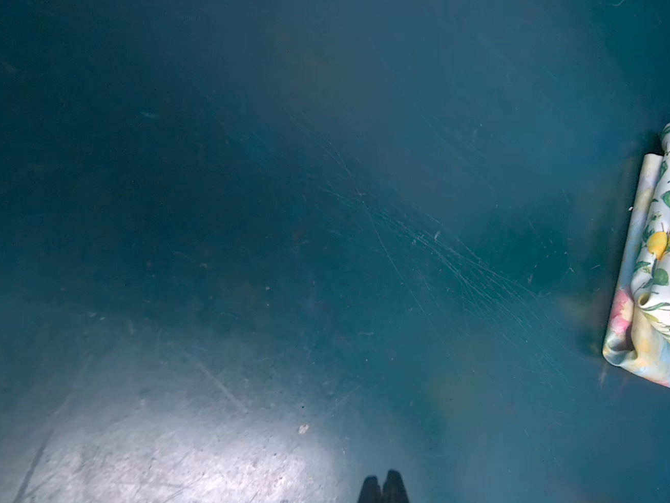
**Between pixel (182, 364) and the pastel flowered skirt at (651, 357), which is at greater depth?**
pastel flowered skirt at (651, 357)

**What is the true 3D distance from pixel (404, 61) to the pastel flowered skirt at (651, 357)? Use meters. No need to be exact. Just the number.**
0.32

**Given pixel (217, 164) and pixel (404, 61), return the one farther from the camera.**
pixel (404, 61)

**For the log: distance between pixel (83, 342) and pixel (217, 164)? Use meters. No need to be exact. Just the number.**
0.08

**Give the depth of pixel (418, 371) relative to the camera. Use meters. No need to be exact. Just the number.**
0.21

**How far apart, point to point, are pixel (418, 371) and pixel (266, 59)? Use meters. No need to be exact. Just the number.**
0.18

